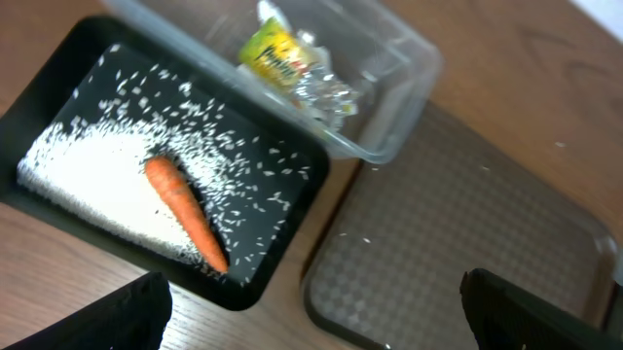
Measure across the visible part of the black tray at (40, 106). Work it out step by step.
Physical size ≈ 28.4 cm
Edges: (23, 91), (291, 238)
Apparent size = √((291 − 23)² + (238 − 91)²) = 306 px
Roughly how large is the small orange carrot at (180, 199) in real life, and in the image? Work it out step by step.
Physical size ≈ 13.0 cm
Edges: (151, 158), (227, 265)
Apparent size = √((227 − 151)² + (265 − 158)²) = 131 px
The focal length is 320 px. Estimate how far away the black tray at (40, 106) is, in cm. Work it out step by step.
Depth = focal length × physical size / apparent size = 320 × 28.4 / 306 = 29.7 cm
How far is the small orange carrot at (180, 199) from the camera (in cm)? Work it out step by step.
Depth = focal length × physical size / apparent size = 320 × 13.0 / 131 = 31.8 cm
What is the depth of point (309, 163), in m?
0.365
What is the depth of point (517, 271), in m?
0.427
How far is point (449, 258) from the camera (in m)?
0.403
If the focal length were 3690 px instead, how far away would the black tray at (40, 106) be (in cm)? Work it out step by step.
Depth = focal length × physical size / apparent size = 3690 × 28.4 / 306 = 342.5 cm
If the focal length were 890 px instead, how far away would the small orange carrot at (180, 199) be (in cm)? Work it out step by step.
Depth = focal length × physical size / apparent size = 890 × 13.0 / 131 = 88.3 cm
